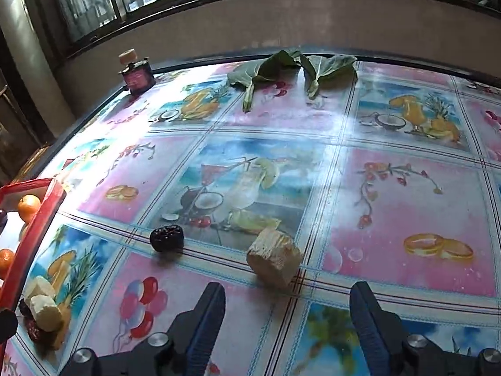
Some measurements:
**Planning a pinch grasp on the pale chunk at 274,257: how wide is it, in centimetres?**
3.0cm.

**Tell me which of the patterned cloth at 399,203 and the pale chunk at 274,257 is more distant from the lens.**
The patterned cloth.

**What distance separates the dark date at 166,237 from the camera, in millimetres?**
180mm.

